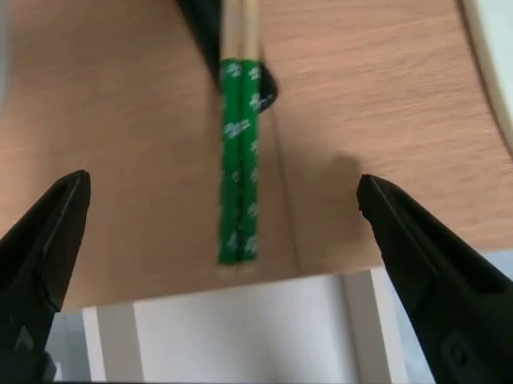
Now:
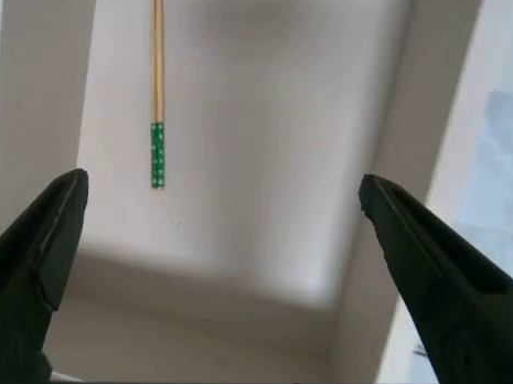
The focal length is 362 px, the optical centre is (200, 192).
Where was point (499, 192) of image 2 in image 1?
hidden
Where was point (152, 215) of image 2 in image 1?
out of view
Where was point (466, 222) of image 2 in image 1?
hidden
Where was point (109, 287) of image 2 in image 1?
out of view
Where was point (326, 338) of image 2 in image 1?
out of view
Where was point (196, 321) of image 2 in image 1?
out of view
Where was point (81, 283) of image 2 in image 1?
out of view
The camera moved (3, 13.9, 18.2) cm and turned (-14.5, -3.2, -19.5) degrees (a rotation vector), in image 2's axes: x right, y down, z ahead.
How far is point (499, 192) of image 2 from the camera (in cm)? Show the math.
In image 1: hidden, so can't triangulate
Depth ≈ 66.9 cm
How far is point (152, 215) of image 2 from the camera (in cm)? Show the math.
In image 1: out of view, so can't triangulate
Depth ≈ 42.6 cm
